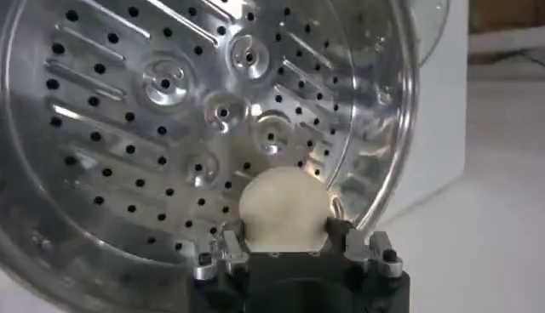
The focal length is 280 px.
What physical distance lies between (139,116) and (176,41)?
6.3 cm

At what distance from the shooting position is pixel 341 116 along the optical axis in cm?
29.3

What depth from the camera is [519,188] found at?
58.8 cm

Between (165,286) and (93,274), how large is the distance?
54 mm

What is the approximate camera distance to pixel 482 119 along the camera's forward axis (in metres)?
0.959

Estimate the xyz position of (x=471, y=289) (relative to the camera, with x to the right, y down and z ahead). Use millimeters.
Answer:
(288, 188, 401)

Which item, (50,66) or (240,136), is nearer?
(50,66)

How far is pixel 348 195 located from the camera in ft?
0.893

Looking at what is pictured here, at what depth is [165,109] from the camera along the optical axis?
0.706ft

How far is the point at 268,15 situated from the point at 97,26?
13.0cm

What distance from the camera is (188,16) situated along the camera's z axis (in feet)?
0.685

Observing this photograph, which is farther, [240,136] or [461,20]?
[461,20]

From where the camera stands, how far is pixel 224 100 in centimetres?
23.5

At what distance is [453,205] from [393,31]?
50.3cm

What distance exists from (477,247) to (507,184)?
240 millimetres

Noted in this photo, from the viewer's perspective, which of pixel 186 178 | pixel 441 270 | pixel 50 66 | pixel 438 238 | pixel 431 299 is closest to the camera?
pixel 50 66

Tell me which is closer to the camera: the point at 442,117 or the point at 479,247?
the point at 479,247

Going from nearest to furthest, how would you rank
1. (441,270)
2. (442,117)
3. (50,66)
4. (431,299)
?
1. (50,66)
2. (431,299)
3. (441,270)
4. (442,117)

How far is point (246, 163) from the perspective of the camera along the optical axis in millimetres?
258

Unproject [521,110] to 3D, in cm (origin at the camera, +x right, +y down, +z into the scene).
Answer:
(85.7, -17.5, 95.2)

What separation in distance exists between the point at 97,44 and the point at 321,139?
0.206 m

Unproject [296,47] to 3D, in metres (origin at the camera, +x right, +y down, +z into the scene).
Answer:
(0.020, -0.104, 0.255)

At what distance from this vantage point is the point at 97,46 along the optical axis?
0.186 meters
